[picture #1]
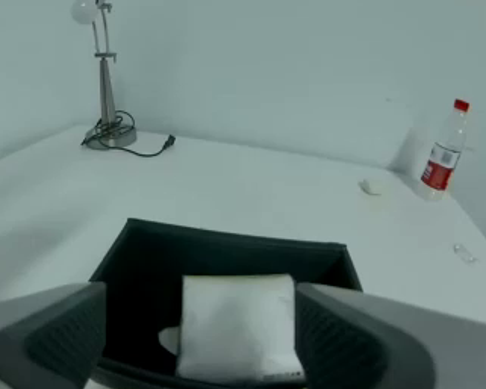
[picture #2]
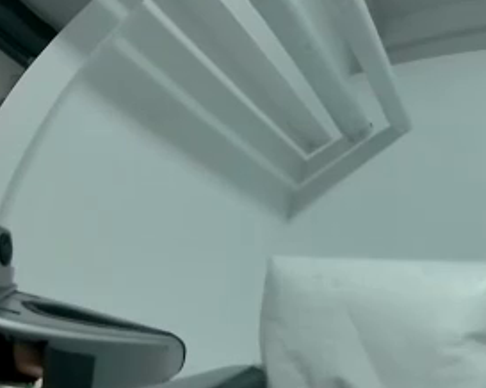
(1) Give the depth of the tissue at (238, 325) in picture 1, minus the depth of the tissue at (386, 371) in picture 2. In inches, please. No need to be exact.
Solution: 4
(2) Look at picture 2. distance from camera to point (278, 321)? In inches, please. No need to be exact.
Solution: 3
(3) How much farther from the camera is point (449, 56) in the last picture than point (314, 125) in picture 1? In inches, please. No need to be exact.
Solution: 18
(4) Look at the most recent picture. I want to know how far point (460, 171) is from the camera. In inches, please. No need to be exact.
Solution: 28
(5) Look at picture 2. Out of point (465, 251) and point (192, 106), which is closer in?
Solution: point (465, 251)
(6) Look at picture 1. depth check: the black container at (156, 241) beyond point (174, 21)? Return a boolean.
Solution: False
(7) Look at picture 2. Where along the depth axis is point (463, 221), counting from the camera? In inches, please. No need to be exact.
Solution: 25
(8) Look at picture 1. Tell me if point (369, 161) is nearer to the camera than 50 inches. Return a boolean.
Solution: True
